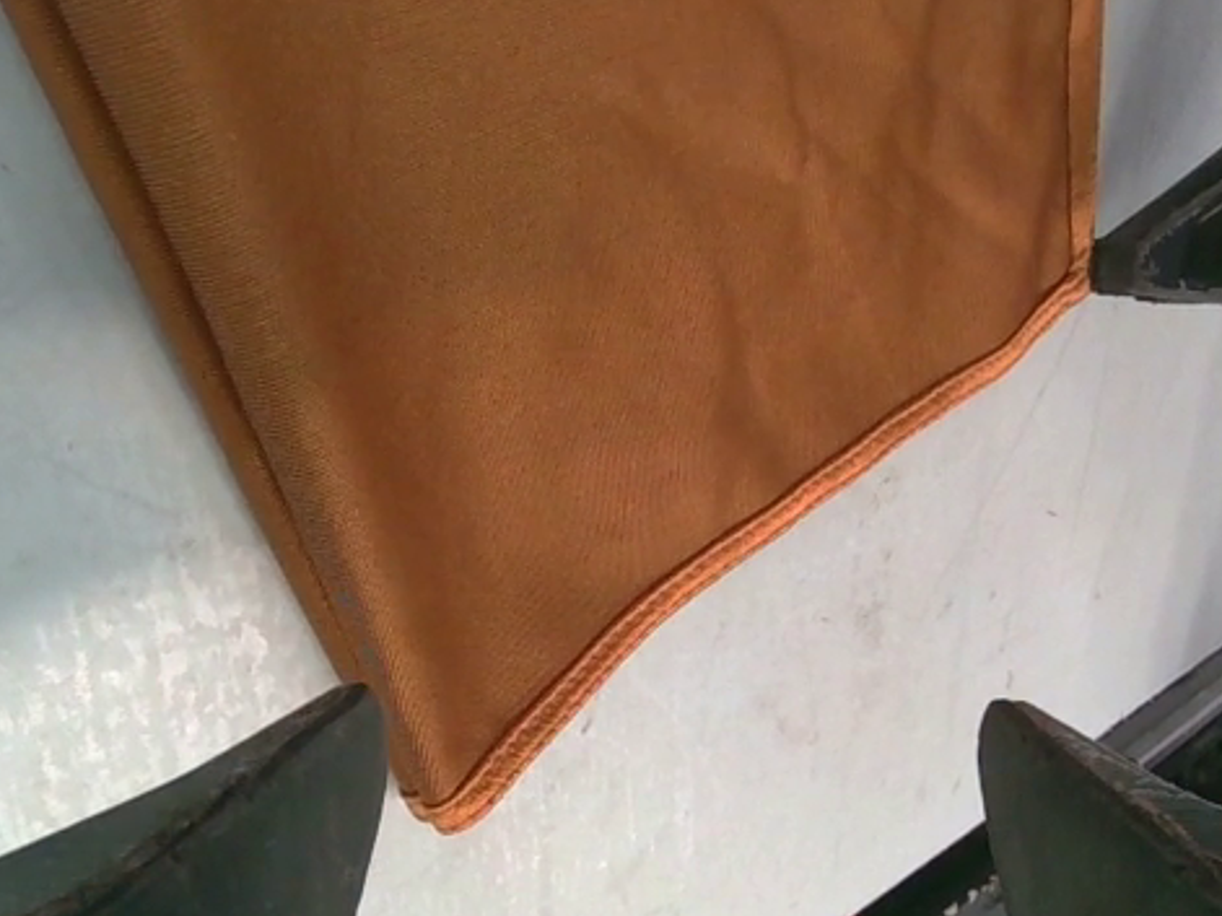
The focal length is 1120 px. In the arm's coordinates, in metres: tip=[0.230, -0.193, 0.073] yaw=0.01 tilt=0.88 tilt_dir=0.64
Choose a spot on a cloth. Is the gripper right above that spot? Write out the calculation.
Cloth: at (600, 234)
Where the gripper would land: (430, 596)
Error right in the picture ≈ 0.042 m
Error up in the picture ≈ 0.056 m
Picture right, in the arm's axes = (cos(yaw), sin(yaw)) = (cos(0.01), sin(0.01)) = (1.000, 0.010)
Picture up, in the arm's axes = (-sin(yaw), cos(yaw)) = (-0.010, 1.000)
Move = error right × picture right + error up × picture up = 0.042 × (1.000, 0.010) + 0.056 × (-0.010, 1.000) = (0.041, 0.056) m
Target = tip + move = (0.230, -0.193) + (0.041, 0.056) = (0.271, -0.137) m
Length of the move = √(0.041² + 0.056²) = 0.069 m
Lined up (within 0.02 m)? 0.069 ≥ 0.02, so no
